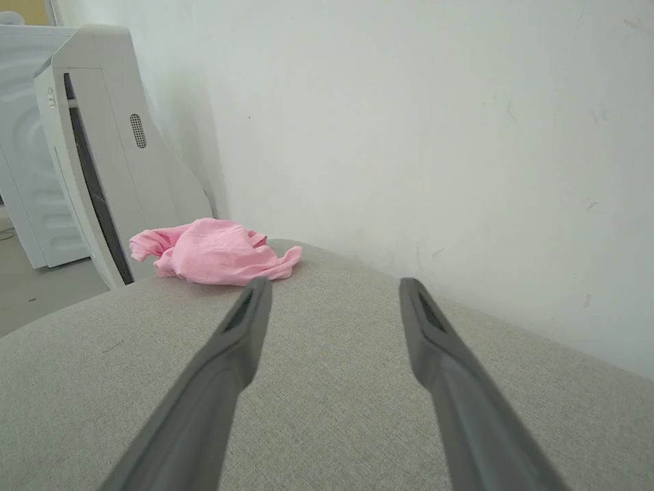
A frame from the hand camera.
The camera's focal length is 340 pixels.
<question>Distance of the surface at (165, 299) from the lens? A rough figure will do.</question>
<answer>445 mm.</answer>
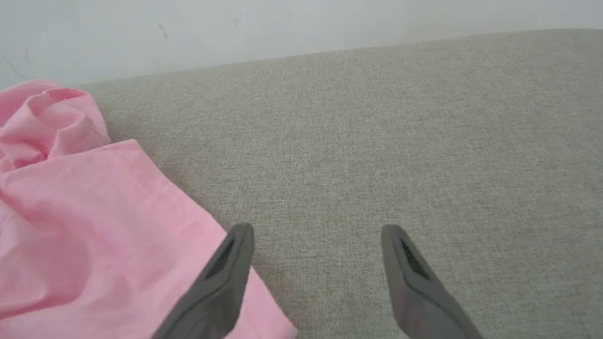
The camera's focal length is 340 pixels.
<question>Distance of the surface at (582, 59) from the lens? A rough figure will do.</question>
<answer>278 mm.</answer>
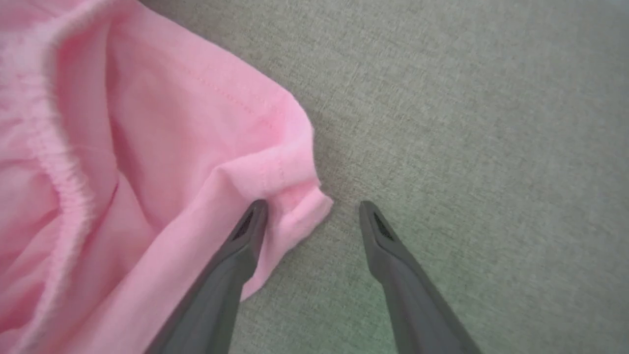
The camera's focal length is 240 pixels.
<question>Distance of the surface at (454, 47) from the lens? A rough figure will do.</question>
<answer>124 mm.</answer>
